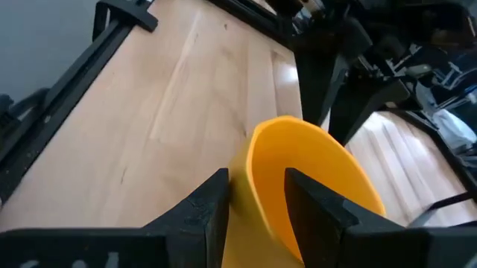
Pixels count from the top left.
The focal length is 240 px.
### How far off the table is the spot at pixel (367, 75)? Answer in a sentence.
It's 10.9 cm up.

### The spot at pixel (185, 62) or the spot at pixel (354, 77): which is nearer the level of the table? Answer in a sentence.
It's the spot at pixel (185, 62).

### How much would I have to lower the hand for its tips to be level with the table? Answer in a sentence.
The drop is 8.2 cm.

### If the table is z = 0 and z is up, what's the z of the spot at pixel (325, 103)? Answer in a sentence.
Its height is 8.9 cm.

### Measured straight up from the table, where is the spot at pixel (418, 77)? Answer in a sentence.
Its height is 12.9 cm.

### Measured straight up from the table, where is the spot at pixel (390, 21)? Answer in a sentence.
Its height is 14.6 cm.

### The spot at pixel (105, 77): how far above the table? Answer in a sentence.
It's 0.0 cm up.

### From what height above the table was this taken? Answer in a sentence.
It's 15.9 cm up.

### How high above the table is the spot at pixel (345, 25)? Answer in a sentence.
Its height is 13.1 cm.

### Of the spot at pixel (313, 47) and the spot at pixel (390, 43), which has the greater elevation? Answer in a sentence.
It's the spot at pixel (390, 43).

